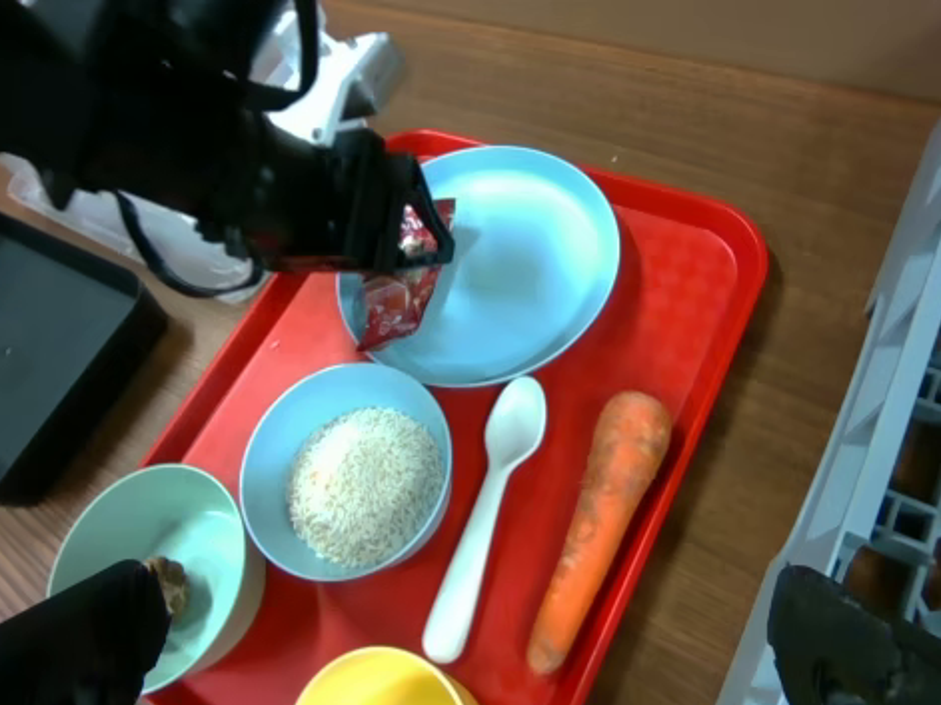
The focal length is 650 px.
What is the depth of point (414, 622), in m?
0.342
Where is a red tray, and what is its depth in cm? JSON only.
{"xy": [658, 346], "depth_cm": 38.0}
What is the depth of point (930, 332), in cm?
25.1
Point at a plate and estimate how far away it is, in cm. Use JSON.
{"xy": [530, 276], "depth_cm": 41.9}
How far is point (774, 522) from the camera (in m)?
0.326
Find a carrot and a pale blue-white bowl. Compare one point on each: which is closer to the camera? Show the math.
Carrot: at (632, 432), depth ≈ 32.6 cm
Pale blue-white bowl: at (346, 388), depth ≈ 38.0 cm
Compare the depths: 32.6 < 38.0
Answer: carrot
